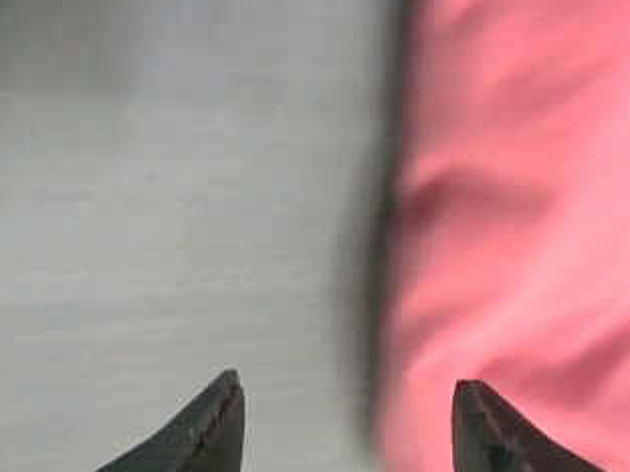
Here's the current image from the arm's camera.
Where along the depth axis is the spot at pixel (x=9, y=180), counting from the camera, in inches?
7.2 inches
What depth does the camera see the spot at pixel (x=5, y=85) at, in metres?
0.169 metres
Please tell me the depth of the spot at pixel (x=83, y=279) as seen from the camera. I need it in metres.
0.206 metres
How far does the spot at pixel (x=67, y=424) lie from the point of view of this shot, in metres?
0.235 metres
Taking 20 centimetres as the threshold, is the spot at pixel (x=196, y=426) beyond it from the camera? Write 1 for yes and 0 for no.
0
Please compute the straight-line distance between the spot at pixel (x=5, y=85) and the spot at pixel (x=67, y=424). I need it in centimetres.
10.9 centimetres
